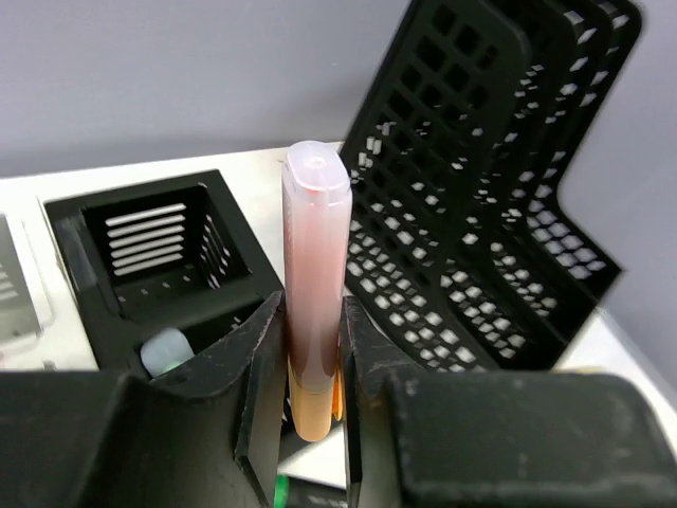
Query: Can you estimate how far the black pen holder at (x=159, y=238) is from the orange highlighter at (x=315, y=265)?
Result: Roughly 231 millimetres.
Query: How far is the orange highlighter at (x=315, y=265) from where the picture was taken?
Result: Roughly 104 millimetres.
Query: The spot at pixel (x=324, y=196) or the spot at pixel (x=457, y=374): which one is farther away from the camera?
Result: The spot at pixel (x=324, y=196).
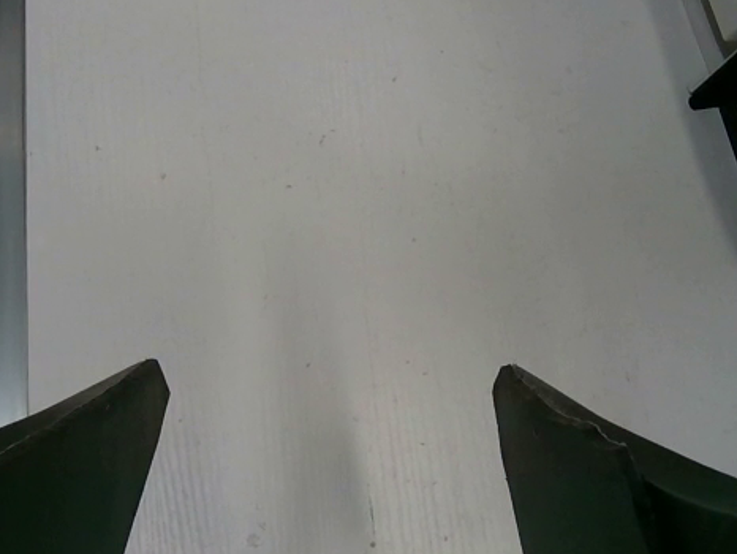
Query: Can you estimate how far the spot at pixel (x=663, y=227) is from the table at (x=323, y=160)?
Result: Roughly 192 millimetres.
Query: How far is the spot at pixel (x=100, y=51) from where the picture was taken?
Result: Roughly 343 millimetres.
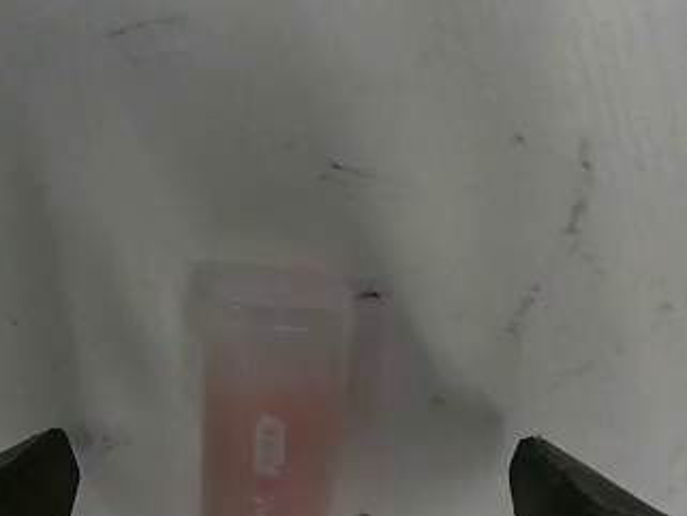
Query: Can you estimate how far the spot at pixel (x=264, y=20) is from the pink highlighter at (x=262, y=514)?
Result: Roughly 84 millimetres.
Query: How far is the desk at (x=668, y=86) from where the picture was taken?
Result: Roughly 121 millimetres.
